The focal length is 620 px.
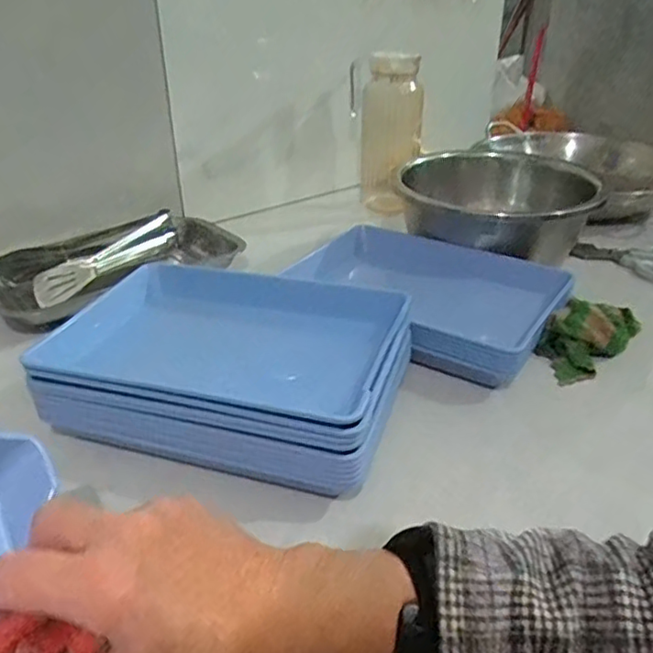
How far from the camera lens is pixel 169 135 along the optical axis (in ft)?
2.760

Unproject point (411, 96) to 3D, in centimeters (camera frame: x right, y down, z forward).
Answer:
(11.5, -31.0, 84.1)

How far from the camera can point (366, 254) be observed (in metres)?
0.715

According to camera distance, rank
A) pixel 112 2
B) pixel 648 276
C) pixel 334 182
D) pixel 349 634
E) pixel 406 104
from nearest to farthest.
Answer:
1. pixel 349 634
2. pixel 648 276
3. pixel 112 2
4. pixel 406 104
5. pixel 334 182

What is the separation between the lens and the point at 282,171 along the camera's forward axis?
0.961 meters

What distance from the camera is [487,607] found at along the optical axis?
0.268m

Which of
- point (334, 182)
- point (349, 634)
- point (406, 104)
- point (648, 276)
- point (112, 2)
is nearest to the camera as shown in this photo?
point (349, 634)

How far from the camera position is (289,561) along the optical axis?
0.284 metres

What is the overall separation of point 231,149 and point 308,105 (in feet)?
0.432

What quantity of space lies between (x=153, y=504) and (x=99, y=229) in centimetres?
58.9

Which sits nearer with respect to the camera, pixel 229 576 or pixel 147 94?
pixel 229 576

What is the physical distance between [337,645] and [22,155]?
697mm

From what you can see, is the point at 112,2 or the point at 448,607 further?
the point at 112,2

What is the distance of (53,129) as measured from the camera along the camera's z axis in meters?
0.759

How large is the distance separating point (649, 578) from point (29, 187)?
74.8 centimetres

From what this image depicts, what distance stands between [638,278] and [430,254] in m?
0.225

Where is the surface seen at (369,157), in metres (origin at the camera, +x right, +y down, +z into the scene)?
(0.062, -0.246, 0.905)

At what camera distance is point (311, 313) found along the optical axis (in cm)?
56.5

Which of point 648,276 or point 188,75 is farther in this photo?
point 188,75

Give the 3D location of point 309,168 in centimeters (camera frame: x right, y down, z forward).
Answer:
(-2.7, -25.2, 99.3)

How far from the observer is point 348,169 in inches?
40.96

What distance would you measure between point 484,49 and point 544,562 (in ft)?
4.036

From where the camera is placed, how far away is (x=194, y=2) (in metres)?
0.772
